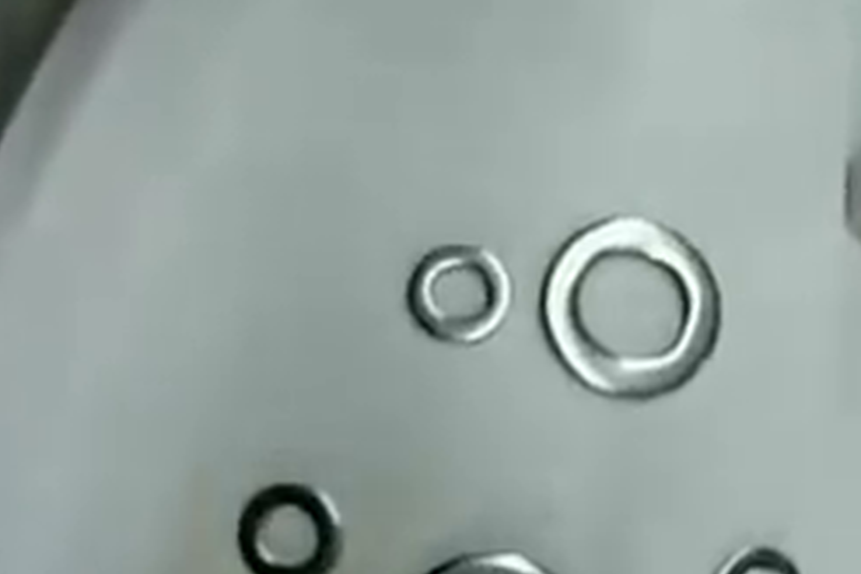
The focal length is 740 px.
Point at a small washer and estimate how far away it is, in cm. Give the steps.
Location: (453, 327)
Edges: (407, 295), (509, 295)
Size in the image = 509 − 407 = 102 px
True size ≈ 1.9 cm
Distance from the camera = focal length × true size / size in the image = 740 × 1.9 / 102 = 13.8 cm
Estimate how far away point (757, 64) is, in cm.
15.8
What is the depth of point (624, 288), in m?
0.142
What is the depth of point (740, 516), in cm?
12.9
